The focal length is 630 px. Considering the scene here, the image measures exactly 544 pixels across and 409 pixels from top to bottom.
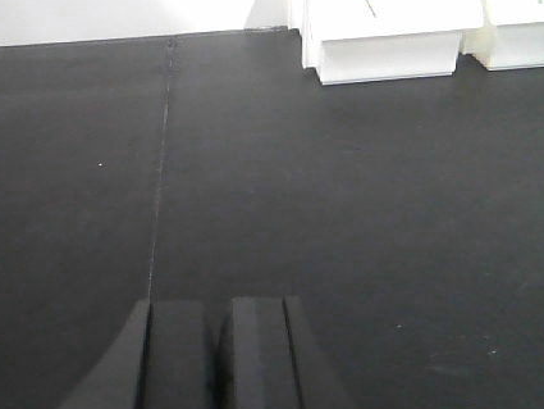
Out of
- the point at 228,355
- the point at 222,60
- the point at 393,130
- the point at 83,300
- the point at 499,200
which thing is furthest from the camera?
the point at 222,60

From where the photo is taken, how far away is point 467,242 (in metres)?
0.405

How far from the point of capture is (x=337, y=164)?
49.1 cm

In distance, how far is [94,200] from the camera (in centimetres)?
45.5

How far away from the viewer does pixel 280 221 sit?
1.405ft

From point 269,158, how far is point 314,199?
0.069m

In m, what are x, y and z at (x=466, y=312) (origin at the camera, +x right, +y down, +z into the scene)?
(0.104, 0.057, 0.353)

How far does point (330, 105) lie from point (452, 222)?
0.651 ft

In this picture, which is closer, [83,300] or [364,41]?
[83,300]

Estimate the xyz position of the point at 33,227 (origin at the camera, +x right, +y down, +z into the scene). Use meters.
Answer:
(-0.165, 0.016, 0.426)

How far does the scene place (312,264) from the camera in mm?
388

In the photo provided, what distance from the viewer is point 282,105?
0.587 metres

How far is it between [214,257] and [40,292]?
0.352ft

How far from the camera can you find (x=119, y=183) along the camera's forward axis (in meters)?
0.475

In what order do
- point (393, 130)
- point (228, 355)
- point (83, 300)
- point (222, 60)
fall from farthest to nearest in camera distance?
point (222, 60) → point (393, 130) → point (83, 300) → point (228, 355)

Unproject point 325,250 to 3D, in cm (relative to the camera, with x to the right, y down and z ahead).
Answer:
(3.3, 2.9, 40.1)

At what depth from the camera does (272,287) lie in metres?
0.371

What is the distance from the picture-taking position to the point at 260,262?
1.285 feet

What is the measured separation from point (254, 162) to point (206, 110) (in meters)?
0.111

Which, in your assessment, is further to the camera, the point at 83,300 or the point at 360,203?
the point at 360,203

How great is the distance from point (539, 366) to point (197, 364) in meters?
0.271

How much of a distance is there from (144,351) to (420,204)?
367 millimetres
